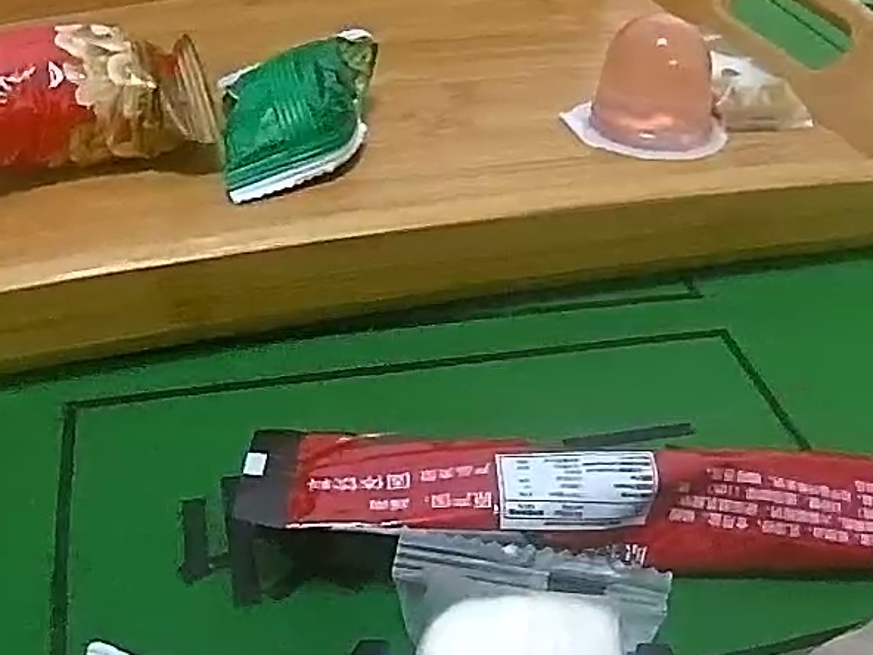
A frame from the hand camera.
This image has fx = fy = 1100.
Measuring how far the long red stick pack seen at (602, 491) is from the small nut packet seen at (757, 93), with the tape's end hooked on the long red stick pack seen at (602, 491), which way does the tape run across the photo: right or left?
Answer: Right.
If the red peanut pack seen at (56, 108) is tapped gently on its right side as the camera sees it, so it shifts a bit, are the jelly cup and the red peanut pack seen at (56, 108) further apart or closer together afterwards?
Answer: Further apart.
Relative to the green packet seen at (292, 123), does the long red stick pack seen at (602, 491) belong to the foreground or the background of the shot?
Answer: The foreground.
Starting at the jelly cup in the picture, which horizontal direction leads toward the green packet seen at (292, 123), left or right?
Answer: Left.
Lowering the maximum range of a depth filter until one of the long red stick pack seen at (602, 491) or the jelly cup is dropped, which goes first?
Answer: The jelly cup.
Pick the item nearer the photo's left edge: the green packet seen at (292, 123) or the long red stick pack seen at (602, 491)?
Answer: The green packet.
